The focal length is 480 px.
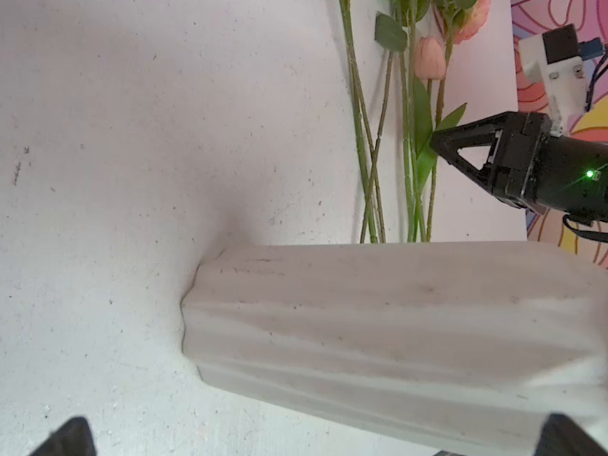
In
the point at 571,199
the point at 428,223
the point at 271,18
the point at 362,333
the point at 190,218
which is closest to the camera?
the point at 362,333

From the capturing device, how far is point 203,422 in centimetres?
29.4

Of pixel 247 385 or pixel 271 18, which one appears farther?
pixel 271 18

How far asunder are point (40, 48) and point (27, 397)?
0.15m

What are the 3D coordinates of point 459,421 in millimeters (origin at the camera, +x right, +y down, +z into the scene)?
(55, 63, 176)

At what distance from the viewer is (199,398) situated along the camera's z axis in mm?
292

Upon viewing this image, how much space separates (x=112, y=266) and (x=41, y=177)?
54 mm

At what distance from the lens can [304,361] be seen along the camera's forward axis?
8.58 inches

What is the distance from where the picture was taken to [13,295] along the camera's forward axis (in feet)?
0.72

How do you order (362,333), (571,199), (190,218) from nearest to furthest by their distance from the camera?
1. (362,333)
2. (190,218)
3. (571,199)

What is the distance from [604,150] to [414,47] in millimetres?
215

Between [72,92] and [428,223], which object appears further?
[428,223]

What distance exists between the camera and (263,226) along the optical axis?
0.33 meters

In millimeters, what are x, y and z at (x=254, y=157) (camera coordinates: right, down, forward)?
(-34, -47, 331)

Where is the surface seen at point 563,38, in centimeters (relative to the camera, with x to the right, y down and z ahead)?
(22.3, -15.4, 39.2)

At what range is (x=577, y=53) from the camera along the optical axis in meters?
0.39

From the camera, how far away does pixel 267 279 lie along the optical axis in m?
0.25

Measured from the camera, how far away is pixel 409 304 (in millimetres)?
187

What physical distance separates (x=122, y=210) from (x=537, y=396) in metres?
0.21

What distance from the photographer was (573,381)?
0.15 m

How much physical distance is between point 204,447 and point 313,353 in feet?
0.40

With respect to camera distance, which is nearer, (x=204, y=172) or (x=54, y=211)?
(x=54, y=211)

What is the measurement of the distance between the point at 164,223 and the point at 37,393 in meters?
0.10
